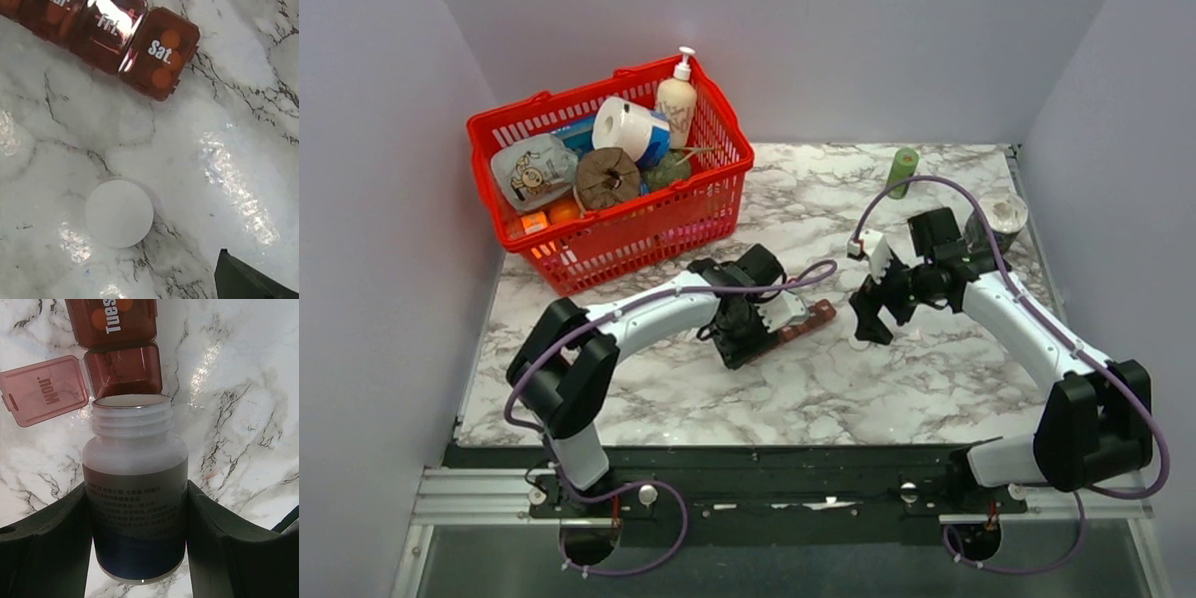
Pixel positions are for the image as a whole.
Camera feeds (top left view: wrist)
> Can you tell whether the white round cap at 119,213 is broader than 28 mm?
Yes.
